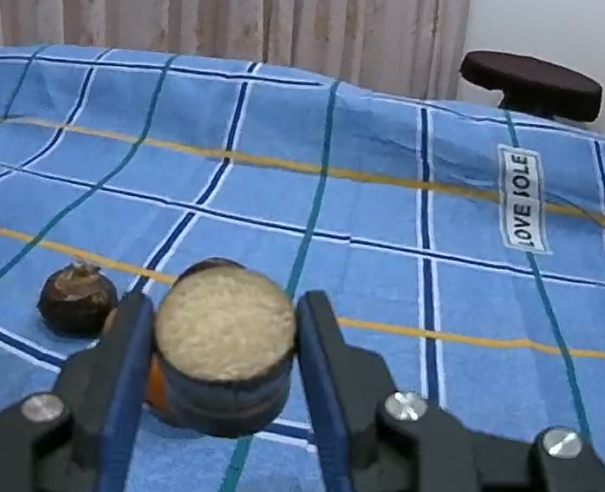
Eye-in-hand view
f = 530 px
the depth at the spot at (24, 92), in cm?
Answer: 45.4 centimeters
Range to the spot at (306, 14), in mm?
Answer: 1637 millimeters
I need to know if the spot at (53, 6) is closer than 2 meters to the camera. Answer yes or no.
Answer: Yes
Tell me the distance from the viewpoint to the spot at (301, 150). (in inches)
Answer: 16.2 inches
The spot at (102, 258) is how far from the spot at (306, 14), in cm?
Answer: 155.6 centimeters
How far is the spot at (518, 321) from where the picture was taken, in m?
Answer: 0.279 meters
